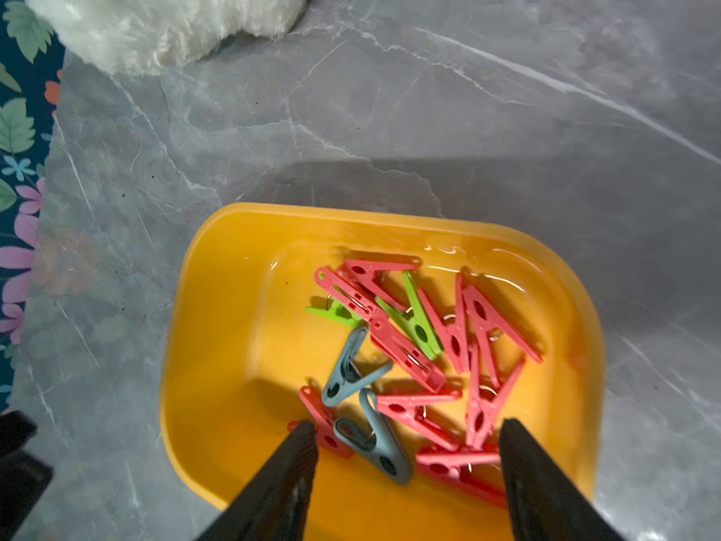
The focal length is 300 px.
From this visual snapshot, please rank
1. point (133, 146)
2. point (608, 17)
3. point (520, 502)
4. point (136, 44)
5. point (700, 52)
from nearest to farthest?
1. point (520, 502)
2. point (700, 52)
3. point (608, 17)
4. point (136, 44)
5. point (133, 146)

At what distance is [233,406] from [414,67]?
0.271 m

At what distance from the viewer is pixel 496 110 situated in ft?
0.616

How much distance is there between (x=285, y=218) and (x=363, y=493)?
0.164 metres

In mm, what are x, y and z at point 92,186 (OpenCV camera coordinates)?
(-335, -99, 428)

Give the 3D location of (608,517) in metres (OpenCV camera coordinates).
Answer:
(0.131, 0.122, 0.146)

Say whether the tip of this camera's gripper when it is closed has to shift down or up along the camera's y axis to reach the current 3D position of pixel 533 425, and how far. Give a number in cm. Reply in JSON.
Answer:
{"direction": "down", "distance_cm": 3.4}

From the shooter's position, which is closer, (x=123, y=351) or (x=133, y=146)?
(x=123, y=351)

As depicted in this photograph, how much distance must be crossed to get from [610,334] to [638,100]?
0.124 meters

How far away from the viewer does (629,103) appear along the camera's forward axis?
0.499 ft

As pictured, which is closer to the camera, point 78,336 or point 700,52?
point 700,52

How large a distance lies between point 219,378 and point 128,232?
0.800 feet

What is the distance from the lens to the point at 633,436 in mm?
143

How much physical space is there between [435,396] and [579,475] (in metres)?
0.084

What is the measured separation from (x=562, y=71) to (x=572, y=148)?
47mm

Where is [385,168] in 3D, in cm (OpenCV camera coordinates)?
(2.1, -7.1, 22.4)

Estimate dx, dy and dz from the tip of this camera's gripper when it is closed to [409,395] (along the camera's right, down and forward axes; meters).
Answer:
(0.019, 0.024, 0.094)

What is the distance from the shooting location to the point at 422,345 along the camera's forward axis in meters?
0.188

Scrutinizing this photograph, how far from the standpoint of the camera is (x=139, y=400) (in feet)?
1.132

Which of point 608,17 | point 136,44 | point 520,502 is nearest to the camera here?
point 520,502

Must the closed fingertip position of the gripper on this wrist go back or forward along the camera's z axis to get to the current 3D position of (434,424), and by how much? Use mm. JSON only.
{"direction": "forward", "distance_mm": 95}

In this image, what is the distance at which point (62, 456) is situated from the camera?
40.4 cm

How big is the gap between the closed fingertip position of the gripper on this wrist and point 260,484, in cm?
4.1

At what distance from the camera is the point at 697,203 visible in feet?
0.443

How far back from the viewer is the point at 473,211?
0.191 metres

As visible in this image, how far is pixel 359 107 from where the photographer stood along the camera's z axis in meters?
0.239

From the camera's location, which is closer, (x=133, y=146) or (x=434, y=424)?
(x=434, y=424)
